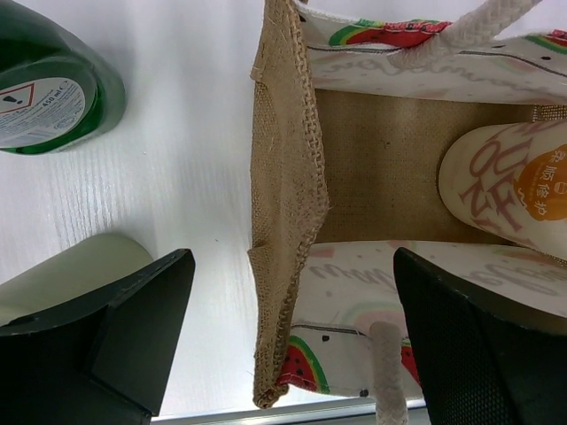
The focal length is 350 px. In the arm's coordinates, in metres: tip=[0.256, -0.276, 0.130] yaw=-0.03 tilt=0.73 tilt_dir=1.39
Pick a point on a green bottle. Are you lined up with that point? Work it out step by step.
Green bottle: at (62, 95)
Spot straight below the gripper: (290, 257)
Gap right in the image ≈ -0.105 m
Gap up in the image ≈ 0.073 m
Image right, in the arm's axes = (cos(yaw), sin(yaw)) = (cos(-0.03), sin(-0.03)) = (1.000, -0.030)
Image up, in the arm's axes = (-sin(yaw), cos(yaw)) = (0.030, 1.000)
Move = gap right × image right + gap up × image up = -0.105 × (1.000, -0.030) + 0.073 × (0.030, 1.000) = (-0.103, 0.076) m
Target = tip + move = (0.256, -0.276) + (-0.103, 0.076) = (0.153, -0.200) m
Distance to move = √((-0.103)² + 0.076²) = 0.128 m
Lined up (within 0.02 m)? 0.128 ≥ 0.02, so no
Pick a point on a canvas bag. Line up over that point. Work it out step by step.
Canvas bag: at (384, 143)
Spot straight below the gripper: (290, 257)
Gap right in the image ≈ 0.084 m
Gap up in the image ≈ 0.053 m
Image right, in the arm's axes = (cos(yaw), sin(yaw)) = (cos(-0.03), sin(-0.03)) = (1.000, -0.030)
Image up, in the arm's axes = (-sin(yaw), cos(yaw)) = (0.030, 1.000)
Move = gap right × image right + gap up × image up = 0.084 × (1.000, -0.030) + 0.053 × (0.030, 1.000) = (0.086, 0.050) m
Target = tip + move = (0.256, -0.276) + (0.086, 0.050) = (0.342, -0.226) m
Distance to move = √(0.086² + 0.050²) = 0.099 m
Lined up to begin with (within 0.02 m)? 0.099 ≥ 0.02, so no
